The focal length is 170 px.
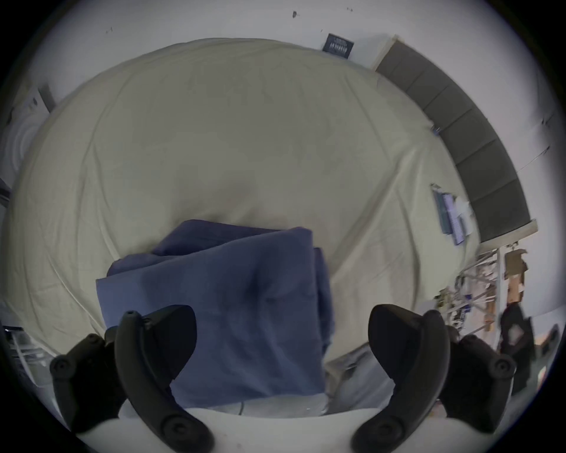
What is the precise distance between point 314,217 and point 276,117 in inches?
7.21

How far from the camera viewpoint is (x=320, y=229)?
20.9cm

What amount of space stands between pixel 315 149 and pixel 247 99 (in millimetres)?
160

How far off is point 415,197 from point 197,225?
0.41 meters

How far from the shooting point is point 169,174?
0.17 metres

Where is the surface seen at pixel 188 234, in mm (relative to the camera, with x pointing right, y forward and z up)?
(-96, 154, -8)

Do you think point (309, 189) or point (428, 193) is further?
point (428, 193)

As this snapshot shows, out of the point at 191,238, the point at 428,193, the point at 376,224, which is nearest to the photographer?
the point at 191,238

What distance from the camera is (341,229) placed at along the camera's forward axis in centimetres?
21.8

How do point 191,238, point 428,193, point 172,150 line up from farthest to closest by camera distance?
point 428,193, point 172,150, point 191,238

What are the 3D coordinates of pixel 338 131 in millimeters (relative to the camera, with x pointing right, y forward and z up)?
(106, 277, 184)

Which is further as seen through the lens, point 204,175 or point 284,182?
point 284,182

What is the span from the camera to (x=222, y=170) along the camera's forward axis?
195 millimetres

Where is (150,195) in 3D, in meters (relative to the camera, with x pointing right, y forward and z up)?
(-0.163, 0.162, 0.039)

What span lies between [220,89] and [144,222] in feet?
0.92

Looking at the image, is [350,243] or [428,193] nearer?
[350,243]

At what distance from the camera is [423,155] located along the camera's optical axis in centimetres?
36.5

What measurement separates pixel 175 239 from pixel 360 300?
24.1 cm

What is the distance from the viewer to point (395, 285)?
226 mm

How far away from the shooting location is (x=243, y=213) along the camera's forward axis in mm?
187

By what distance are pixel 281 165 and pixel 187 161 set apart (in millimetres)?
128

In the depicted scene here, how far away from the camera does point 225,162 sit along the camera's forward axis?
199mm

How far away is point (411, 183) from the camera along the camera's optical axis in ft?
1.00
